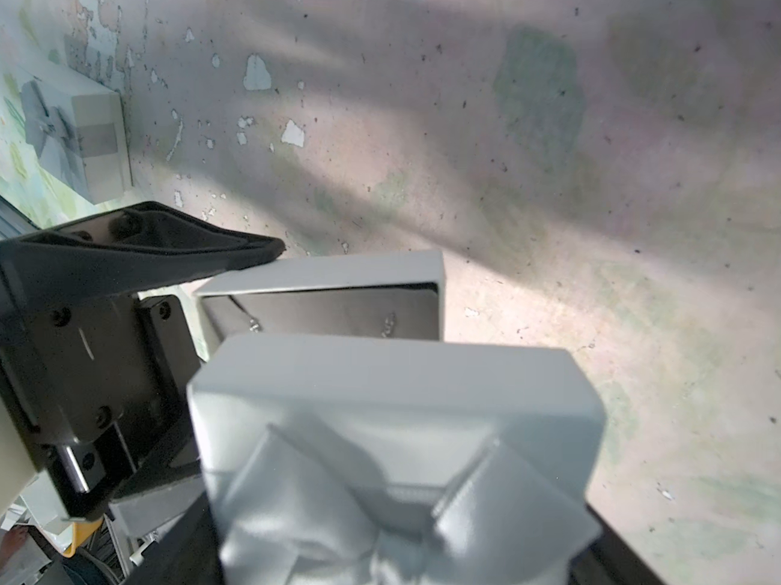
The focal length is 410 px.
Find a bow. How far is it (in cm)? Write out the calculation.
Pixel: (504, 536)
Edge pixels: (220, 511), (598, 534)
Size in the image = √((598 - 220)² + (534 - 511)²) = 379 px
Actual size ≈ 6.3 cm
Distance from the camera = focal length · actual size / size in the image = 410 · 6.3 / 379 = 6.8 cm
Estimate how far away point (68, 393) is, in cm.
13.4
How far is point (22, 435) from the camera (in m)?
0.14
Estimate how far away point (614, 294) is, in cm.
16.4
